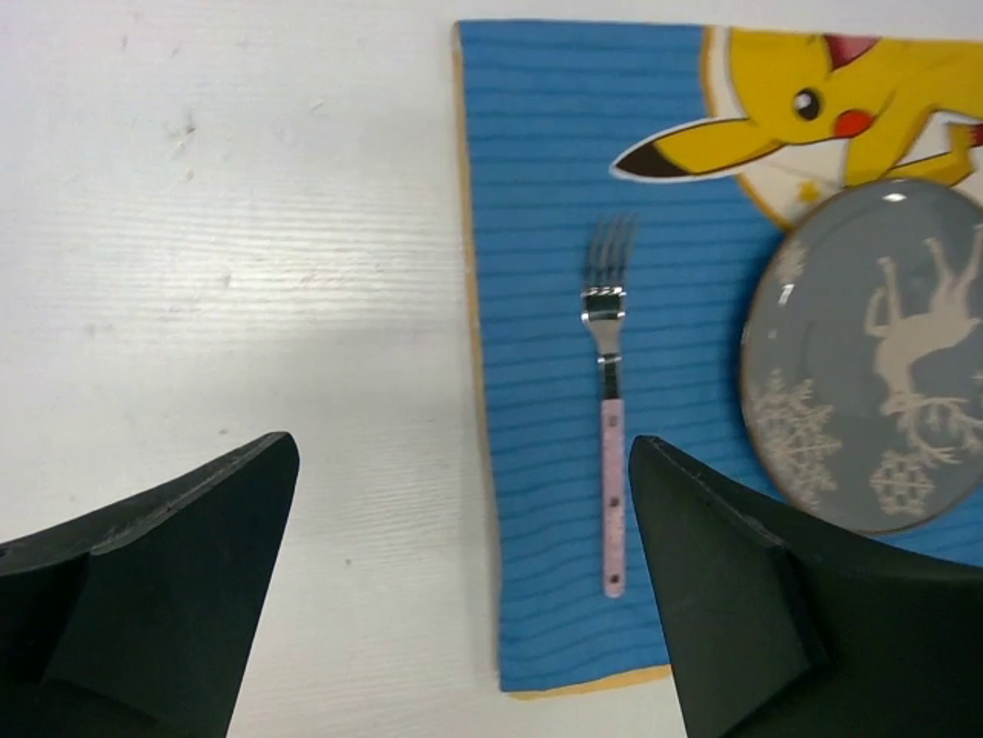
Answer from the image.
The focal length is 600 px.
**Sighting down the gripper, is the placemat seen at [564, 100] within 4 cm of that line?
A: No
B: Yes**
A: No

**How far is the fingertip position from the pink utensil handle seen at [612, 408]?
A: 4.7 cm
B: 19.4 cm
C: 9.6 cm
D: 39.4 cm**
B: 19.4 cm

**From the jaws, how far left or right is the plate seen at [862, 345]?
A: right by 23.4 cm
B: left by 23.4 cm**
A: right by 23.4 cm

**Say whether the arm needs to shift left or right to align with the fork seen at [602, 295].
A: right
B: left**
A: right

**Question for the scene: gripper goes 10 cm ahead in its facing direction — is the plate seen at [862, 345] still beyond it?
A: No
B: Yes**
B: Yes

